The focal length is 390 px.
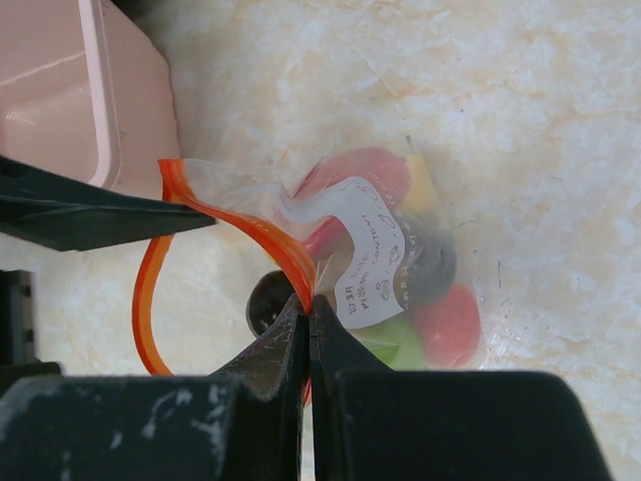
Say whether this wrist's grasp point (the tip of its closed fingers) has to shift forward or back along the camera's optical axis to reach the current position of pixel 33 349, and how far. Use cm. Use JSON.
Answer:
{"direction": "forward", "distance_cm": 2.0}

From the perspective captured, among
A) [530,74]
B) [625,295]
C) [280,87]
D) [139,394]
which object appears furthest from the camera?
[280,87]

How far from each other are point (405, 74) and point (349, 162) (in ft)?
0.338

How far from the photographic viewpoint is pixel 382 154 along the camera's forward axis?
1.273 feet

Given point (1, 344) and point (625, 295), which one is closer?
point (1, 344)

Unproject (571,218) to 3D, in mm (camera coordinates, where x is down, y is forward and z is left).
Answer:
(-22, 348, -225)

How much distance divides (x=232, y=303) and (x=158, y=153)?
16.9 cm

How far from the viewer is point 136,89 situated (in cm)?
35.7

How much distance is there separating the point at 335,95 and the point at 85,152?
1.007ft

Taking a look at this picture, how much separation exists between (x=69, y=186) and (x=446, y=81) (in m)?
0.344

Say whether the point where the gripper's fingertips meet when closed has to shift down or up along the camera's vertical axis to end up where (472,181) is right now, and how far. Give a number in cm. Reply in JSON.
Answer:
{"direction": "up", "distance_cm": 7.8}

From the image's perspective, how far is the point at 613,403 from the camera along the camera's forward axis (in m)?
0.334

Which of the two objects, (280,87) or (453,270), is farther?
(280,87)

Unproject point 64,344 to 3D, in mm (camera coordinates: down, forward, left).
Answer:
(121, 468, 309)

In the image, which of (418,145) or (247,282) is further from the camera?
(247,282)

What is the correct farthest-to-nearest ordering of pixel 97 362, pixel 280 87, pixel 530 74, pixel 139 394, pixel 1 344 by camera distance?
1. pixel 97 362
2. pixel 280 87
3. pixel 530 74
4. pixel 1 344
5. pixel 139 394

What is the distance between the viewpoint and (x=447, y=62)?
1.241ft

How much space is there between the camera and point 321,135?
40.4 centimetres

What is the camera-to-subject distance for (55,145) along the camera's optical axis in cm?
47.7

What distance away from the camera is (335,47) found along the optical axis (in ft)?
1.328

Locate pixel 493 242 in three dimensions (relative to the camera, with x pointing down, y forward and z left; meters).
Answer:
(-0.002, 0.362, -0.160)

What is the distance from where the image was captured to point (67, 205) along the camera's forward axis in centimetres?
14.3

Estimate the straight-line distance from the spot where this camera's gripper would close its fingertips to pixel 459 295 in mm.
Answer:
255

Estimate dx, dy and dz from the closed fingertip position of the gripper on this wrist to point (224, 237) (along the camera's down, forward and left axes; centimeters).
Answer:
(-2.6, 27.5, 9.9)

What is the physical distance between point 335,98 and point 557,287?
27.8 cm

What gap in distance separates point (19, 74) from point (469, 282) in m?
0.537

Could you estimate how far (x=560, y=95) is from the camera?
1.161ft
